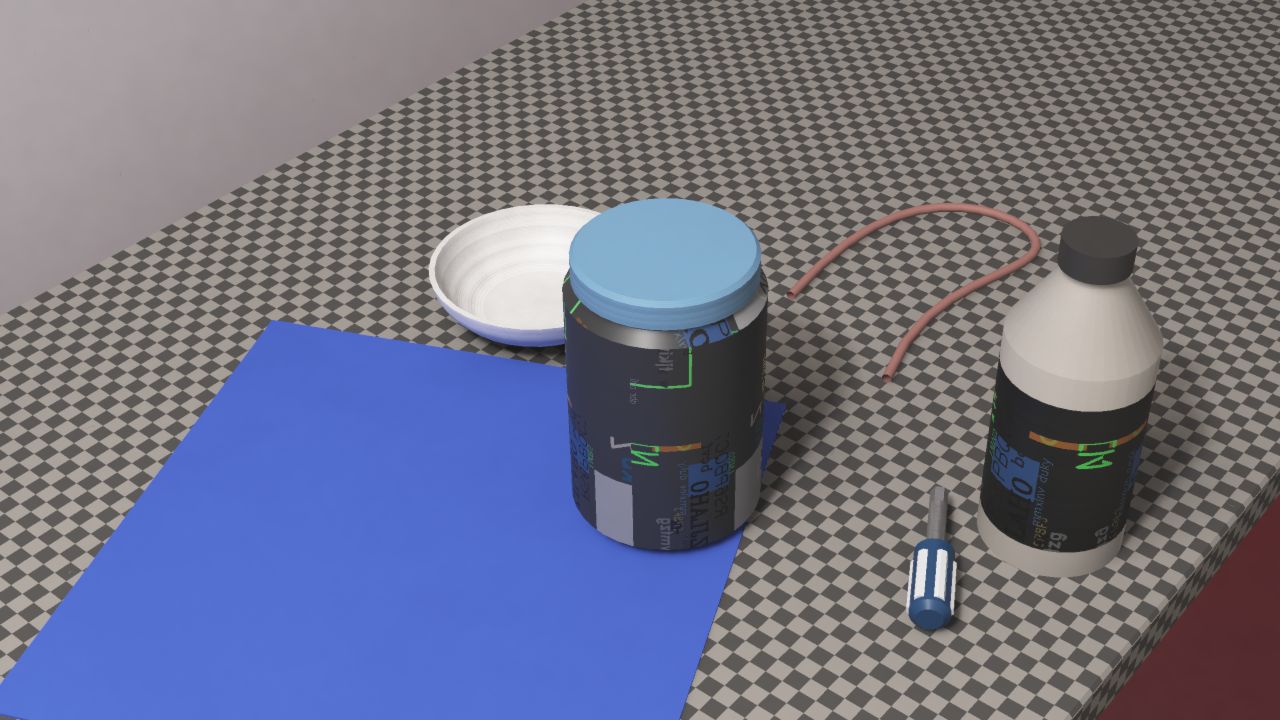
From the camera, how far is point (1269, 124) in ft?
3.539

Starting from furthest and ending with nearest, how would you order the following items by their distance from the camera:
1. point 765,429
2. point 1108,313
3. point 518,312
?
point 518,312
point 765,429
point 1108,313

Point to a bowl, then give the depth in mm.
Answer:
[509,272], 953 mm

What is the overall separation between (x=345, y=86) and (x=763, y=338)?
745mm

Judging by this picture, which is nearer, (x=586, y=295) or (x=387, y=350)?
(x=586, y=295)

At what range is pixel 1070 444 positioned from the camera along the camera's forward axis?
728 mm

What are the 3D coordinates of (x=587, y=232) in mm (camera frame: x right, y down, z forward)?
(-22, -54, 744)

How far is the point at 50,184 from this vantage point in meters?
1.217

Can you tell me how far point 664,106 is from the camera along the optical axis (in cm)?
110.6

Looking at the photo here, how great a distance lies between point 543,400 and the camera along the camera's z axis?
2.867 feet

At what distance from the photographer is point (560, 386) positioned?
88.3 cm

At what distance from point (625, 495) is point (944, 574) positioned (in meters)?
0.140

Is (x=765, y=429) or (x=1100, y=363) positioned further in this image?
(x=765, y=429)

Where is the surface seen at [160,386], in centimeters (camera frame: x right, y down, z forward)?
(-24.1, 1.3, 88.9)

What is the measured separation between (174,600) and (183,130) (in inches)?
23.75

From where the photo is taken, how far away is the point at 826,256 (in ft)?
3.160

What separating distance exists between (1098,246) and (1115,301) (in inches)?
0.95

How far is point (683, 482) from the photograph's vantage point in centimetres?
75.7
